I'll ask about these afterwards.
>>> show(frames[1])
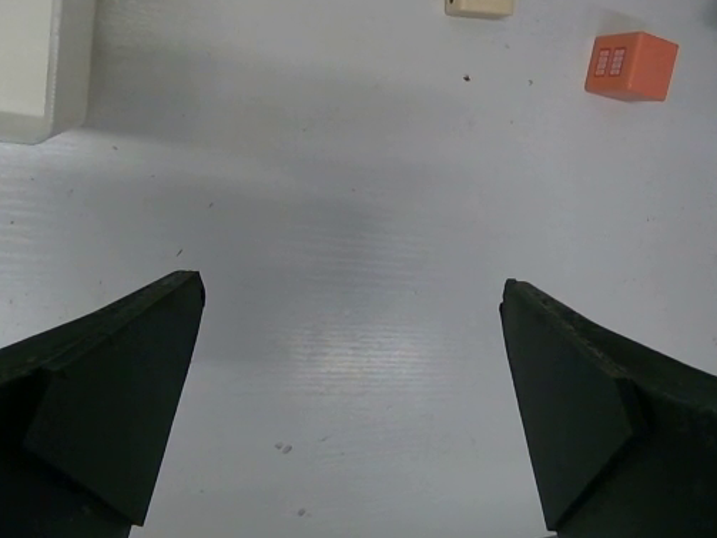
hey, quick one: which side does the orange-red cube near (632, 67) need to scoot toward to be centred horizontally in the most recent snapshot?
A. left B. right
A. left

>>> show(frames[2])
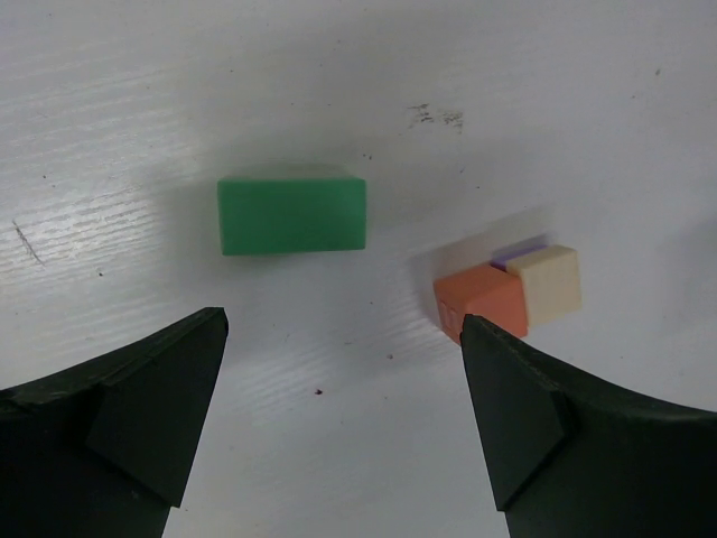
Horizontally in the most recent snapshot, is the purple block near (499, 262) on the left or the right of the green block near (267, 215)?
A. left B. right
B. right

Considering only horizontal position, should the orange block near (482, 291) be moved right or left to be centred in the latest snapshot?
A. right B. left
B. left

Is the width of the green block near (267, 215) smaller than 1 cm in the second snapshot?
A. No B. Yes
A. No

